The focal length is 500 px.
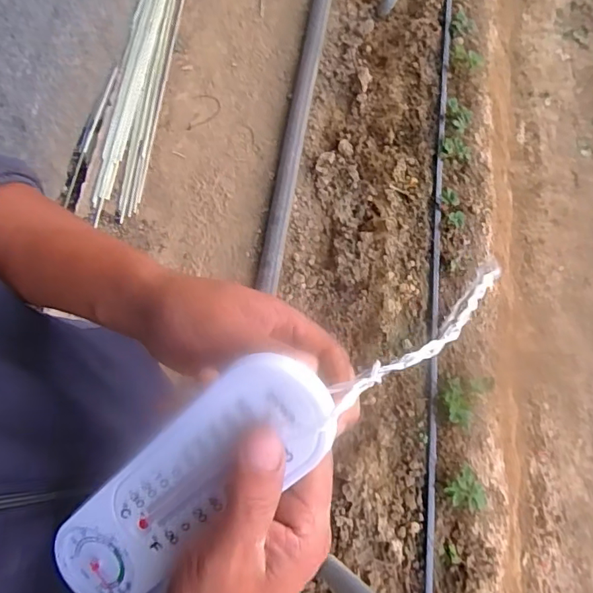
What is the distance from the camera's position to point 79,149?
168.9cm

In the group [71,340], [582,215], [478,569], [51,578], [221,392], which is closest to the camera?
[221,392]

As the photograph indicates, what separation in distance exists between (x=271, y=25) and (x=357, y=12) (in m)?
0.348

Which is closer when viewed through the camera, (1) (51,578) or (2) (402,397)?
(1) (51,578)

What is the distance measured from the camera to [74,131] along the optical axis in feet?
5.414

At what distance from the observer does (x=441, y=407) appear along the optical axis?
4.723 feet

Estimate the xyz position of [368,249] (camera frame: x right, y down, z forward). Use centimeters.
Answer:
(22.7, -15.2, 158.4)

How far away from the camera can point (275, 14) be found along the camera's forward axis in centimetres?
194.6

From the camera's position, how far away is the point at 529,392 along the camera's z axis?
1.852 meters

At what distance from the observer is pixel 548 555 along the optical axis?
1.710 meters

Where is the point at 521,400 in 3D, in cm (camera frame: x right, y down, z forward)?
(80.2, 36.5, 184.6)

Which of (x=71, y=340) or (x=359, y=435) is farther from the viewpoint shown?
(x=359, y=435)

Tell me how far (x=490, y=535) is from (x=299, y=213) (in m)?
1.085

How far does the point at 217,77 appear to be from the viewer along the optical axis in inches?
73.16

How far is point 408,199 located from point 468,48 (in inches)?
27.43

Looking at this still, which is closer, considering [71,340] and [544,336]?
[71,340]

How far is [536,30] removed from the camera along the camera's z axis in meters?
2.352

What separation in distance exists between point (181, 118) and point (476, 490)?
151.7 cm

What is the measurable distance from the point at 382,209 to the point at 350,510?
90.0cm

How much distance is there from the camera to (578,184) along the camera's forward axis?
2.153 meters

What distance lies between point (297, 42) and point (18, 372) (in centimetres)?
190.9

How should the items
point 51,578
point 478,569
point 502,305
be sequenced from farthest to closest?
point 502,305
point 478,569
point 51,578

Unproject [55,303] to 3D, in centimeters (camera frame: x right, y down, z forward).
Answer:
(-19.6, 0.5, 40.4)
